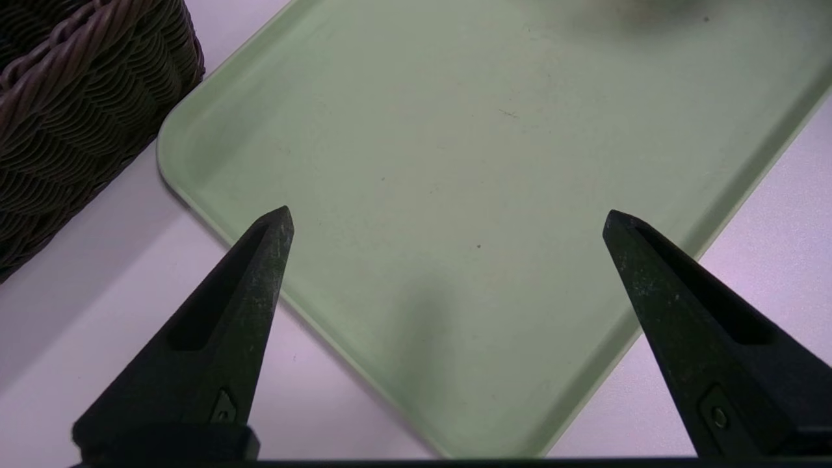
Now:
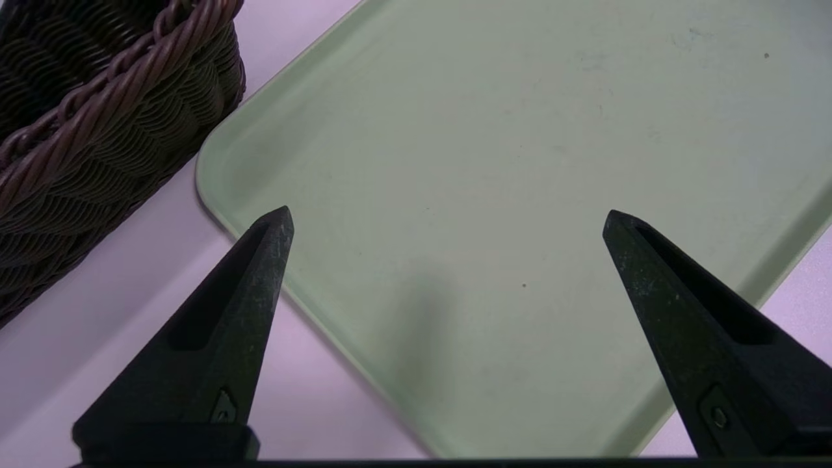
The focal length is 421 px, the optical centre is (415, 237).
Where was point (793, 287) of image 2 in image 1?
[735, 236]
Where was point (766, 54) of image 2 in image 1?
[706, 17]
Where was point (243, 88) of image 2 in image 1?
[202, 69]
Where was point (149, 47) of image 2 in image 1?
[90, 16]
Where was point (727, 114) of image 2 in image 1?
[671, 74]
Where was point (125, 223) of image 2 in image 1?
[89, 205]
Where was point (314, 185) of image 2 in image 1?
[274, 159]
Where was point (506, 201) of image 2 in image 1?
[460, 166]
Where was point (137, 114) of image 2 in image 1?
[85, 86]
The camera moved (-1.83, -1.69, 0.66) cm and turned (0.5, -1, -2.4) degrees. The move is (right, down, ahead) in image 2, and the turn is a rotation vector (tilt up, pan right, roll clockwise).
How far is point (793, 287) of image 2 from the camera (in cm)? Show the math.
Match in image 1: (735, 236)
Lens distortion: small
With the camera's turn undone = (735, 236) rotated by (-0.5, 1, 2.4) degrees = (746, 253)
Shift in x = 746 - 793 = -47 px
Pixels from centre = 746 - 415 = 331 px
Depth = (focal length * move right - pixels from centre * move ahead) / shift = (421 * (-1.83) - 331 * 0.66) / (-47) = (-770.43 - 218.46) / (-47) = -988.89 / (-47) = 21.0 cm
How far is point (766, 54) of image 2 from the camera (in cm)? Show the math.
Match in image 1: (706, 17)
Lens distortion: small
With the camera's turn undone = (706, 17) rotated by (-0.5, 1, 2.4) degrees = (725, 32)
Shift in x = 725 - 766 = -41 px
Pixels from centre = 725 - 415 = 310 px
Depth = (focal length * move right - pixels from centre * move ahead) / shift = (421 * (-1.83) - 310 * 0.66) / (-41) = (-770.43 - 204.6) / (-41) = -975.03 / (-41) = 23.8 cm
